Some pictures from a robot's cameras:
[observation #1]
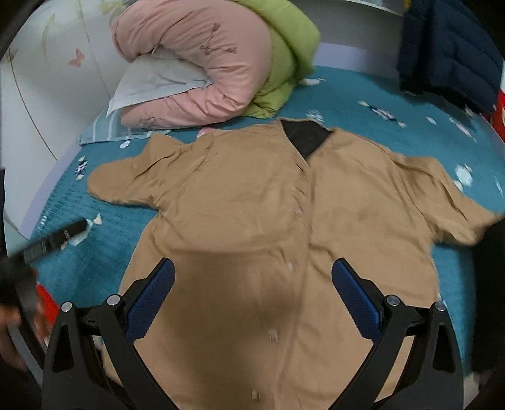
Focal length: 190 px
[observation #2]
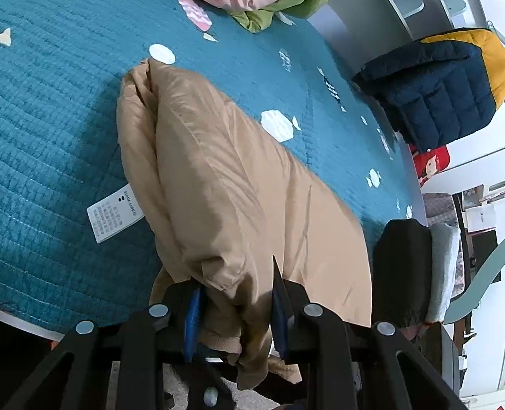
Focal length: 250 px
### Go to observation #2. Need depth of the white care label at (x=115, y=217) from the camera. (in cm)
19.8

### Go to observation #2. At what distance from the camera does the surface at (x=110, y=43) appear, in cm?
22.3

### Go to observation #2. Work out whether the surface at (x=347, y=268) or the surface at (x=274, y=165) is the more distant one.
surface at (x=347, y=268)

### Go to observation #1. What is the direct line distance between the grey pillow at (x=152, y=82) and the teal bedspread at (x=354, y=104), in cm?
60.6

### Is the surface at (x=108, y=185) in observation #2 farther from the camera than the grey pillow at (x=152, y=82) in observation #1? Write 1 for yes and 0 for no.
0

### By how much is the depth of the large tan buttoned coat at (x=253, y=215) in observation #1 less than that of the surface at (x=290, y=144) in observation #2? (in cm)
15.7

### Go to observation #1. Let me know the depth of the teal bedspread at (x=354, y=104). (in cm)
49.3

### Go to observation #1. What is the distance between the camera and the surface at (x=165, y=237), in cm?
26.9

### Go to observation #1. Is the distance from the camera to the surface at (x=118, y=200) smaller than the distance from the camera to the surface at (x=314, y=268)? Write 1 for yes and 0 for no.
0

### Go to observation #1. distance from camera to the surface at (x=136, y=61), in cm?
39.3

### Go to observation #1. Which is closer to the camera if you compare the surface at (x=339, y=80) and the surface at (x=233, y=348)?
surface at (x=233, y=348)

